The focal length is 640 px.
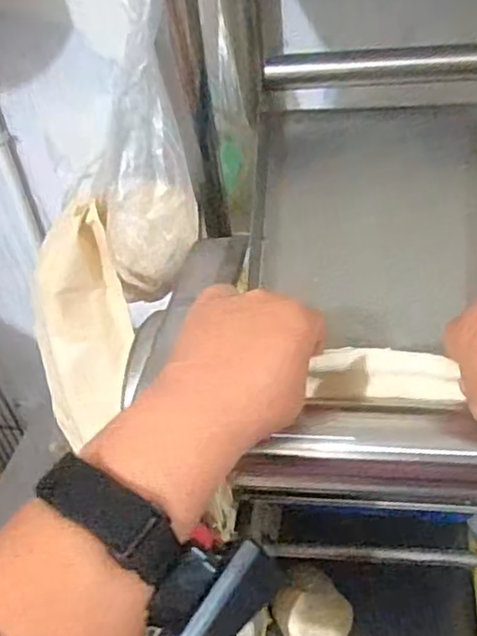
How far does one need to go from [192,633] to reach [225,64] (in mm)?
553

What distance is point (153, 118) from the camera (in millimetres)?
466

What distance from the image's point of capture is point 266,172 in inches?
20.35

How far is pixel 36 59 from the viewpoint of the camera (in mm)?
825

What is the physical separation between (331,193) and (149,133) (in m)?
0.144

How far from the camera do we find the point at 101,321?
58.7 centimetres

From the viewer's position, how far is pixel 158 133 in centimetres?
46.8

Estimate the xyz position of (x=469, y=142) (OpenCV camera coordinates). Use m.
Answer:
(0.176, -0.132, 0.493)

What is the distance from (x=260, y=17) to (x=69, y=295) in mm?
361

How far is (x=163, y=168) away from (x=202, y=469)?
0.257 metres

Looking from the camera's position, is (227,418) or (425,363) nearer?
(227,418)

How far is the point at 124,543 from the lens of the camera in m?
0.254

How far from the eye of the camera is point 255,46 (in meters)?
0.714

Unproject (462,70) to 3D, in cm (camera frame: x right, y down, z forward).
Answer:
(16.7, -18.2, 48.7)

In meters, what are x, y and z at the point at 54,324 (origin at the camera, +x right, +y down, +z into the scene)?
(-0.164, 0.008, 0.590)

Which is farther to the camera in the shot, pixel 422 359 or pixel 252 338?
pixel 422 359

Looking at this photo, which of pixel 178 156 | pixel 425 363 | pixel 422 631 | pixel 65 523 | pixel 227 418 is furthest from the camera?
pixel 422 631

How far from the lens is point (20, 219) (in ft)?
3.134

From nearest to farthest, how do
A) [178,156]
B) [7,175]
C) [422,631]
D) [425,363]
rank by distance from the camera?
[425,363] → [178,156] → [422,631] → [7,175]

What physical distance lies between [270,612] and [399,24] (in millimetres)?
621

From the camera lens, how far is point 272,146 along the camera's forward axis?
0.518 m

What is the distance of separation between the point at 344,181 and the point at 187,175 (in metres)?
0.122
